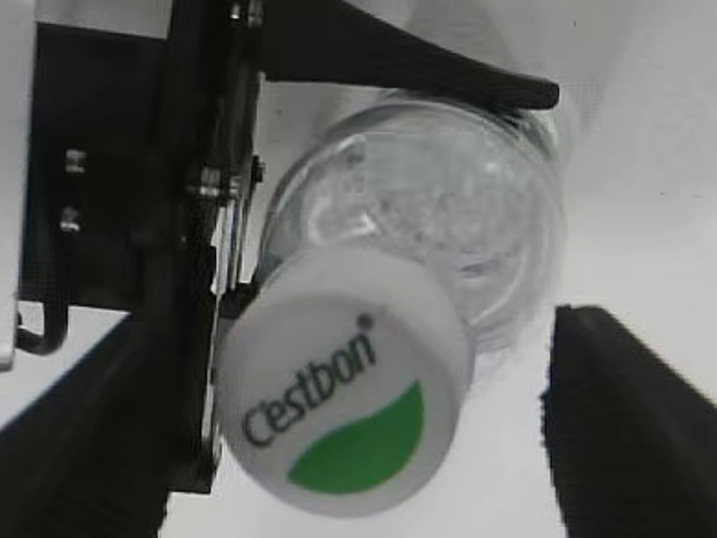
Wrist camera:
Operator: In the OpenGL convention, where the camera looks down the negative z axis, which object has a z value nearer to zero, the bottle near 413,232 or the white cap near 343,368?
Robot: the white cap
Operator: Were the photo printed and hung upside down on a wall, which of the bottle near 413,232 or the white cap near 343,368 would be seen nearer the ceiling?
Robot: the white cap
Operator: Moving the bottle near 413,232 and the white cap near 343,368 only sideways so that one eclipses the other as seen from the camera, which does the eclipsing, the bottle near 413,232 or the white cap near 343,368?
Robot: the white cap
